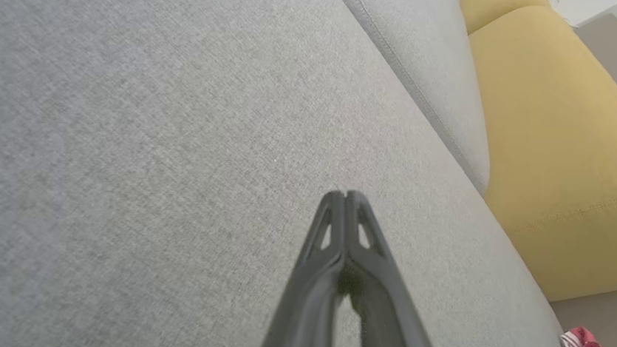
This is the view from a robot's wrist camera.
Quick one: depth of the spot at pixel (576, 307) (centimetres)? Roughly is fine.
80
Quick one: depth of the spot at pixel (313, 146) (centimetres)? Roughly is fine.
23
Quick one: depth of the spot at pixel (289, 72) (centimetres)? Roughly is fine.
24
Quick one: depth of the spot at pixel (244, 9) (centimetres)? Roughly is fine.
23
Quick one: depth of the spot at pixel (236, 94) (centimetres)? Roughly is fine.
20
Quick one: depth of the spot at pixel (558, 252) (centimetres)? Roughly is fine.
71
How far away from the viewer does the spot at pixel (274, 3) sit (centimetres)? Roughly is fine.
27
